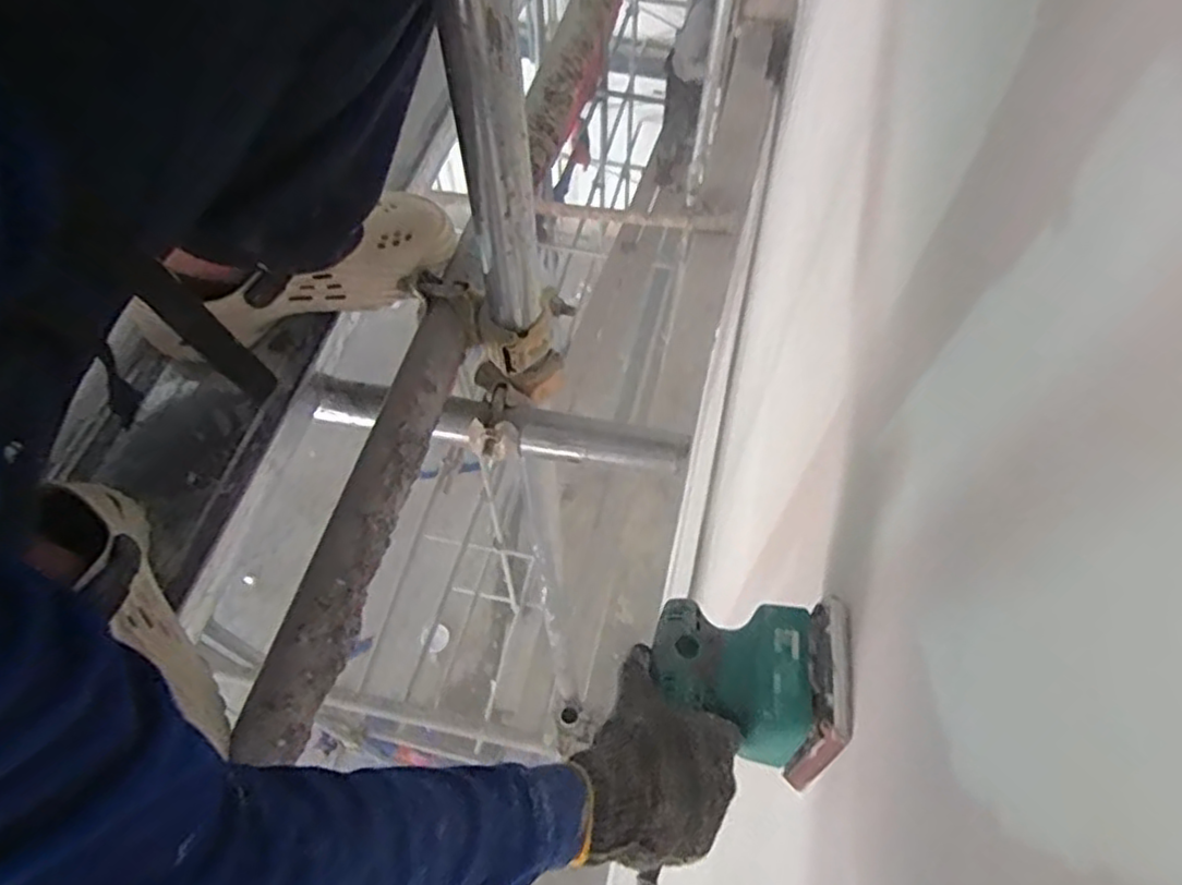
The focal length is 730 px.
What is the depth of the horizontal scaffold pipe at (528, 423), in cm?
68.9
